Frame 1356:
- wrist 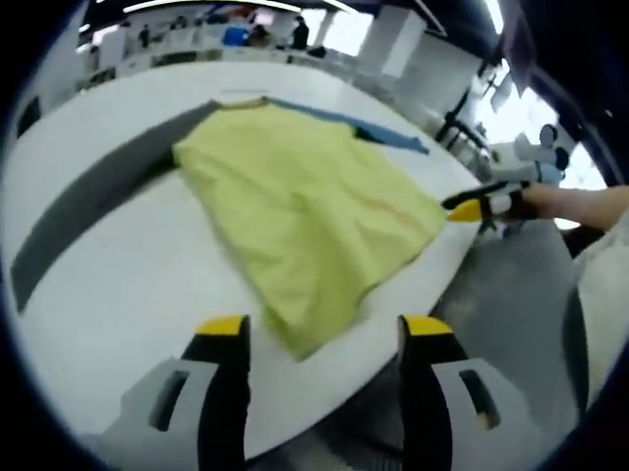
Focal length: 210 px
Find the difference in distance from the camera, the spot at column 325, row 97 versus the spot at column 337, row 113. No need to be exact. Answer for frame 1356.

85 millimeters

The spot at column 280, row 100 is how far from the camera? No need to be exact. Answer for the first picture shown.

396 millimeters

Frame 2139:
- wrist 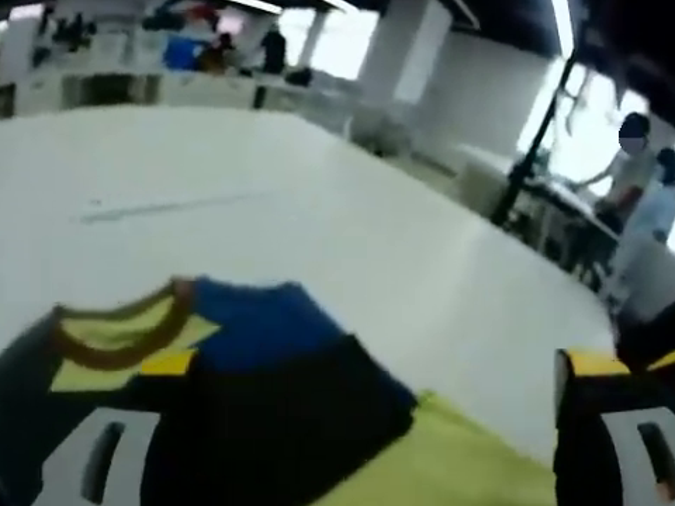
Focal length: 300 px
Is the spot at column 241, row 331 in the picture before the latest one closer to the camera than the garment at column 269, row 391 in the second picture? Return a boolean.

True

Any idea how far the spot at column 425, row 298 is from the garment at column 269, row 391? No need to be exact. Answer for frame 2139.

210 millimeters

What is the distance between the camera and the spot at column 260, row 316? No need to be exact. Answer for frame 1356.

133 millimeters

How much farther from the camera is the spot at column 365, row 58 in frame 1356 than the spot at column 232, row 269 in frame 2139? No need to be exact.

2954 millimeters

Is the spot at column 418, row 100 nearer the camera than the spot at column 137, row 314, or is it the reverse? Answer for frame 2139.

The spot at column 137, row 314

